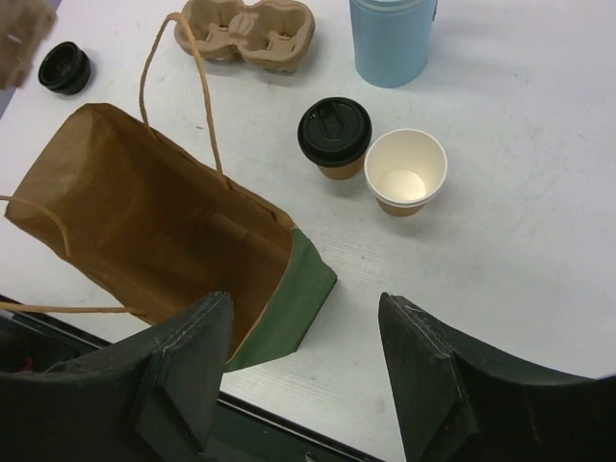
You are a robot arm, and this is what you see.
(1) How far is the lid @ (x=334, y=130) from the closed-fingertip point along each camera axis (x right, y up, z backward)? Report x, y, z in mm, measured from the fingertips.
Solution: (36, 134, -291)
